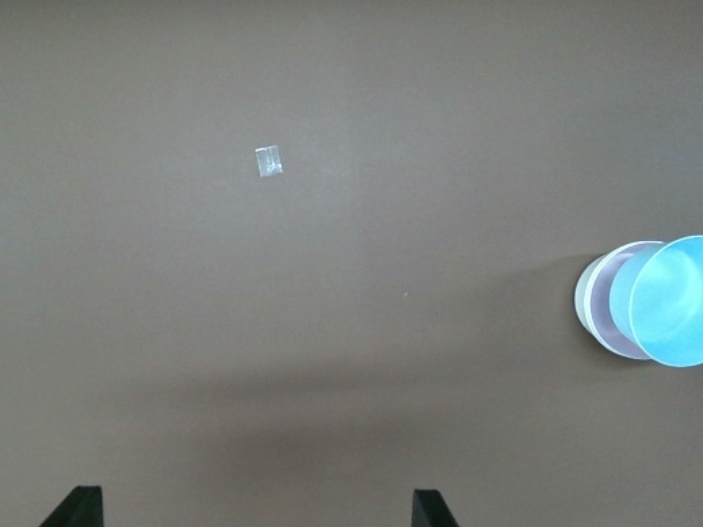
How far are the fingers' ends from the small pale scrap located at (268, 156)? Measure in inches. Tell me briefly.
Answer:
Straight-line range from the fingertips to the small pale scrap located at (268, 156): 17.1 in.
